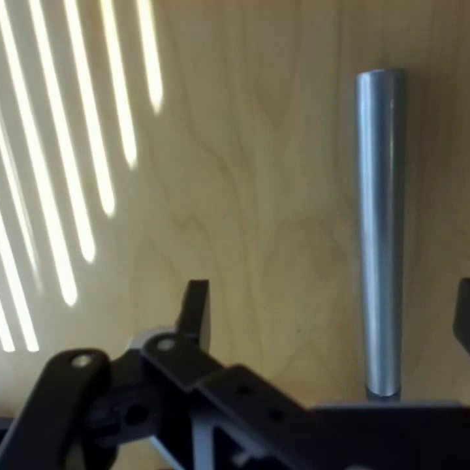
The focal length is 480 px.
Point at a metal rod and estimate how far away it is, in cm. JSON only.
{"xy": [381, 229], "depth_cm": 22.5}
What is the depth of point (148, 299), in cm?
28.2
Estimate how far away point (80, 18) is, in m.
0.230
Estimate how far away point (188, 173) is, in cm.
24.9
